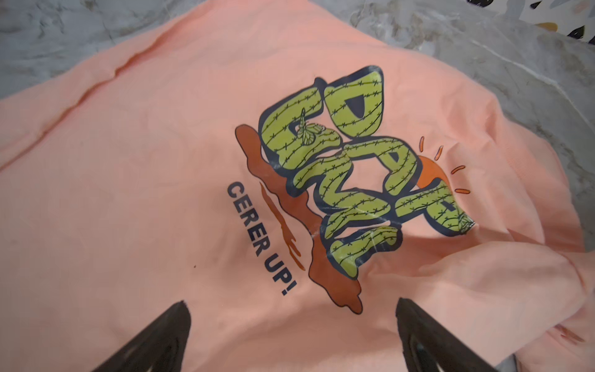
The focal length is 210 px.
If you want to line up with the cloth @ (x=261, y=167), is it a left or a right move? Left.
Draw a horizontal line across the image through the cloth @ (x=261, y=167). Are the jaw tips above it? No.
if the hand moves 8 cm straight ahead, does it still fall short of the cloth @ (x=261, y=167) Yes.
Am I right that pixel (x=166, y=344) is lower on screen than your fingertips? Yes.
